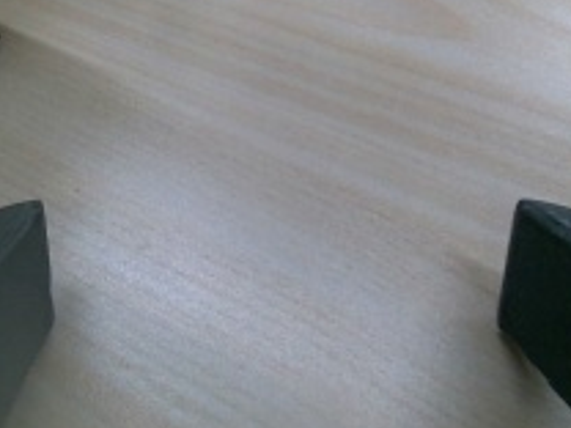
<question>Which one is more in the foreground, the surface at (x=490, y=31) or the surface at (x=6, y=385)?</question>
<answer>The surface at (x=6, y=385) is the nearer one.</answer>
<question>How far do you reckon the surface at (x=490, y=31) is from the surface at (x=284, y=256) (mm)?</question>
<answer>I get 74 mm.</answer>
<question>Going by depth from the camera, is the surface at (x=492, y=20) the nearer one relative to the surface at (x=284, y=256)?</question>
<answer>Nope.</answer>
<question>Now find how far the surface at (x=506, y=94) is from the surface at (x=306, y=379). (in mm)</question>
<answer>~75 mm</answer>
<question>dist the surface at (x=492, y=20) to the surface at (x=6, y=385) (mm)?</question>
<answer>Looks like 126 mm.</answer>
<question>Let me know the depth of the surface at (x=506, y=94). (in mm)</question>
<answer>I'd say 131 mm.</answer>
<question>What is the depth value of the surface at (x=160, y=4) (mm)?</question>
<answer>I'd estimate 136 mm.</answer>
